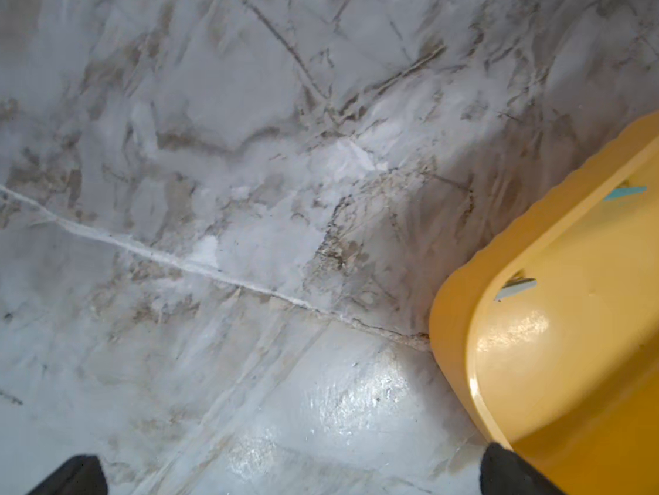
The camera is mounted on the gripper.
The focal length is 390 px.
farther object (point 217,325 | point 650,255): point 650,255
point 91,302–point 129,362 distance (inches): 1.5
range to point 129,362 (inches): 8.5
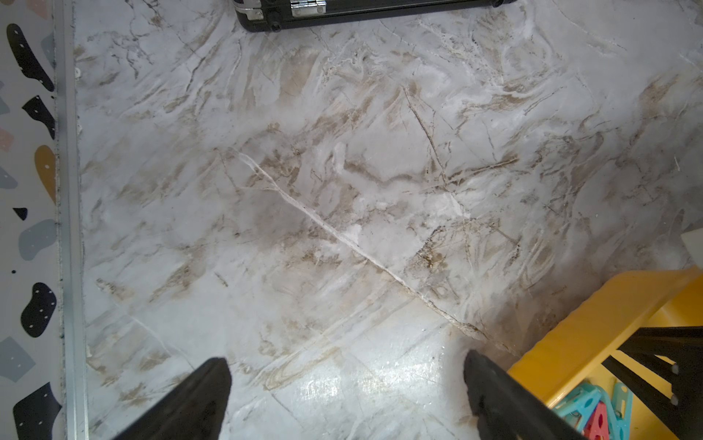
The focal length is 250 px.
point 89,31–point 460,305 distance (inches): 17.5
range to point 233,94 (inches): 9.7
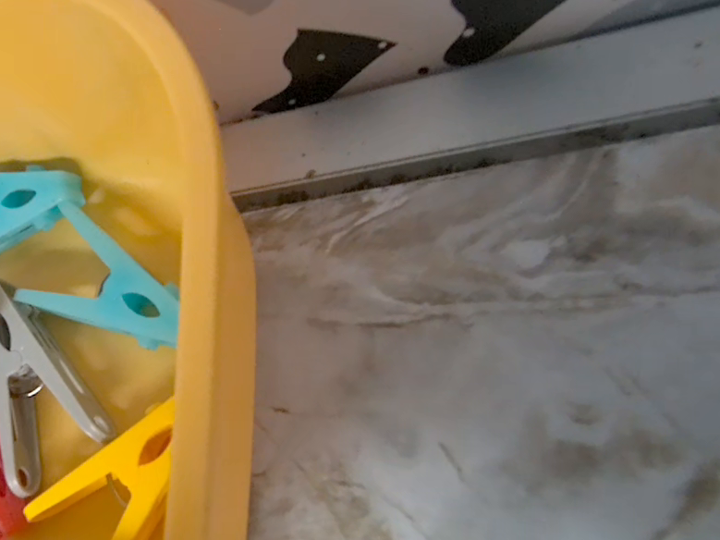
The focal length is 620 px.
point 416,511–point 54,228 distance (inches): 4.6
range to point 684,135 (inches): 6.1
